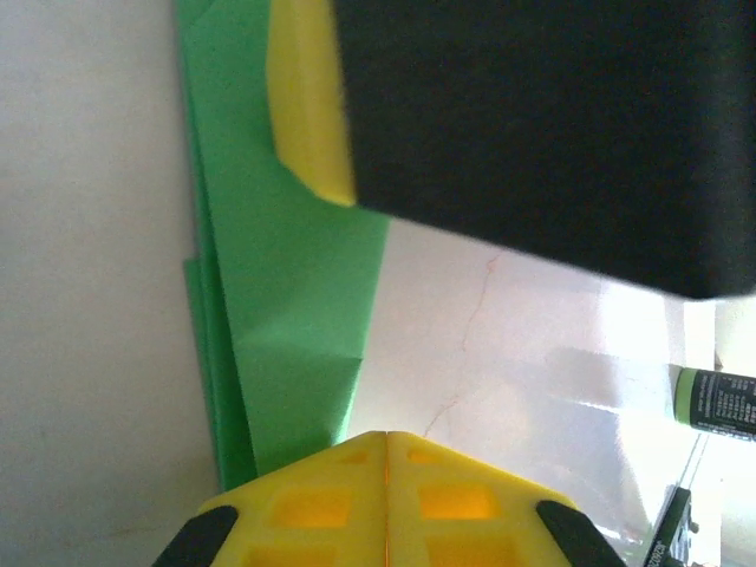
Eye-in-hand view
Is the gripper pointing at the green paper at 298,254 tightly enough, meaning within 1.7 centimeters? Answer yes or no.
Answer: no
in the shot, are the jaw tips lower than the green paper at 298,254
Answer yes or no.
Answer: yes
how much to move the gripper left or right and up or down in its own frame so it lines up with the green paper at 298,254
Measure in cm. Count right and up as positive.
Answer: (-1.8, 3.7)
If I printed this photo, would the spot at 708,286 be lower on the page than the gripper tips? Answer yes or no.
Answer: no
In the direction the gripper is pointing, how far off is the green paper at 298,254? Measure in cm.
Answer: 1.6
